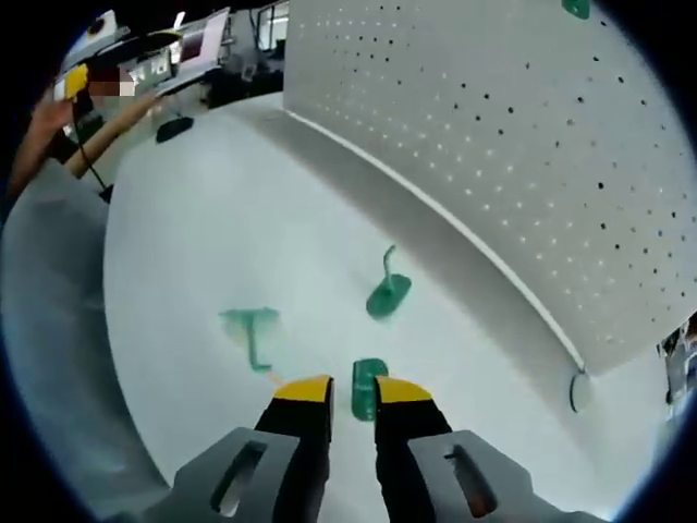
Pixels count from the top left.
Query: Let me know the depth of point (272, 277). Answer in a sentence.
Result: I'd estimate 0.183 m.
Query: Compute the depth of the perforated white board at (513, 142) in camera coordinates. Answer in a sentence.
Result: The depth is 0.146 m.
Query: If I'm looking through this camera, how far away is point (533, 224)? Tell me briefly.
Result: 0.171 m, roughly.
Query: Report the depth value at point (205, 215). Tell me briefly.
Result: 0.212 m from the camera.
